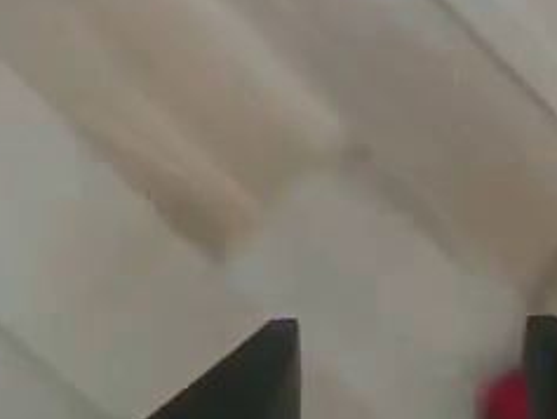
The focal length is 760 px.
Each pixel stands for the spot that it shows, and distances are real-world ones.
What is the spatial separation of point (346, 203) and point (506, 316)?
0.150 feet

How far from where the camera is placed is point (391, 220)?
0.568ft

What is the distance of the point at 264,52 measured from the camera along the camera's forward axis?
170 mm

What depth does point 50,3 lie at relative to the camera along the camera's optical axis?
0.171m

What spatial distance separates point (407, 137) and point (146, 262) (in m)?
0.065

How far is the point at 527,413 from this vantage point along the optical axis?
17.1cm

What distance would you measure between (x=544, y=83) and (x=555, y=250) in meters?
0.038

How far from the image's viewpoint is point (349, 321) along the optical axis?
0.176 meters

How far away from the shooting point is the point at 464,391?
0.177 m

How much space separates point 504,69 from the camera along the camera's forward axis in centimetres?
16.9

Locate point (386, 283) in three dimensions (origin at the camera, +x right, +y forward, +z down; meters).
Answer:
(0.025, 0.175, 0.017)

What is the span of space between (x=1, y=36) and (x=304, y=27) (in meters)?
0.066

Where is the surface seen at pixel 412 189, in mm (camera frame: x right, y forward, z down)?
(31, 172, -5)

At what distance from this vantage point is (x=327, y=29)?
0.169 metres

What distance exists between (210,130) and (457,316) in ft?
0.232

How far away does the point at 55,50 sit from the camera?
0.172 meters

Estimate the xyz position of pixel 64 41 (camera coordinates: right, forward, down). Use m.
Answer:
(-0.046, 0.172, -0.037)
